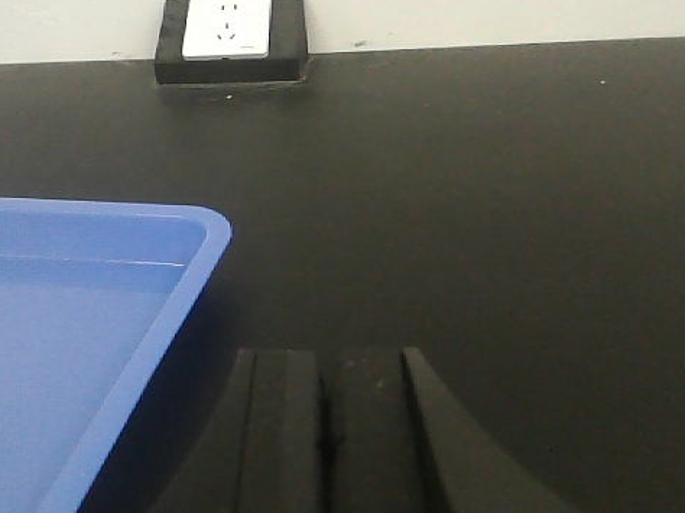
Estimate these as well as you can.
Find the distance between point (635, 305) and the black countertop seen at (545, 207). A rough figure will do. 4 in
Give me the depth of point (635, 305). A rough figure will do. 15 in
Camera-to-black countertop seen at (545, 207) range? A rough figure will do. 18 in
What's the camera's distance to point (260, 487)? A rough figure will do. 3 in
